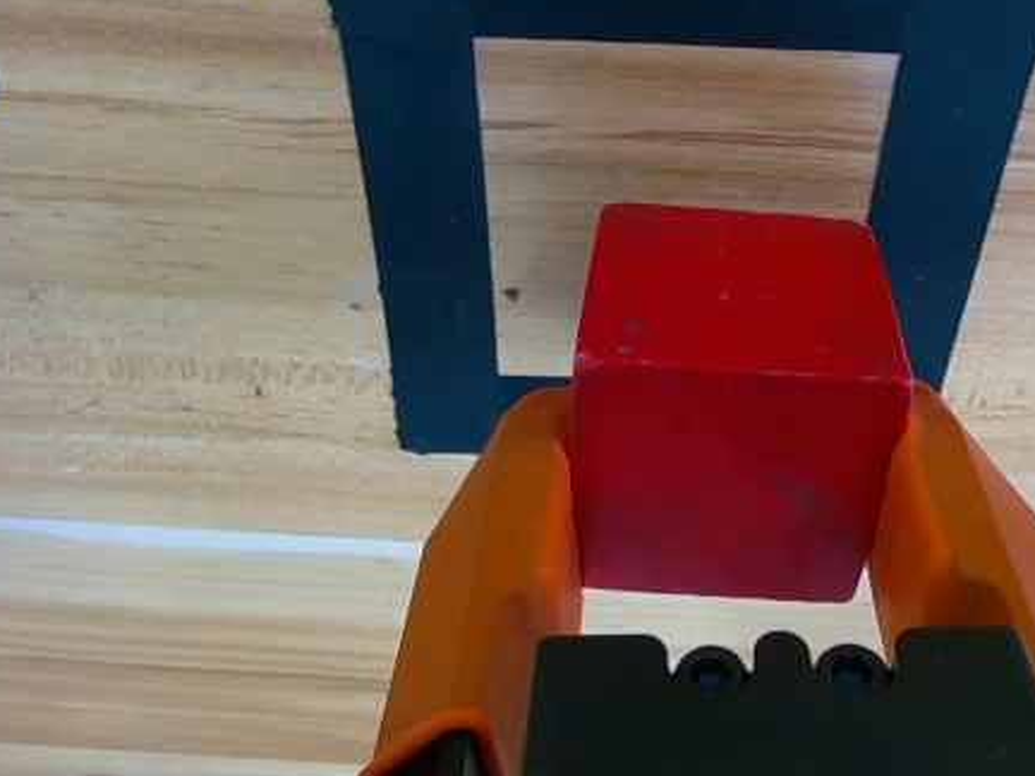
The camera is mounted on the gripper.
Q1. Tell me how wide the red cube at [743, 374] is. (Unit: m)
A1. Just about 0.042 metres.

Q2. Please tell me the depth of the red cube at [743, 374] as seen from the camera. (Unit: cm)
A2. 11.5 centimetres or so.

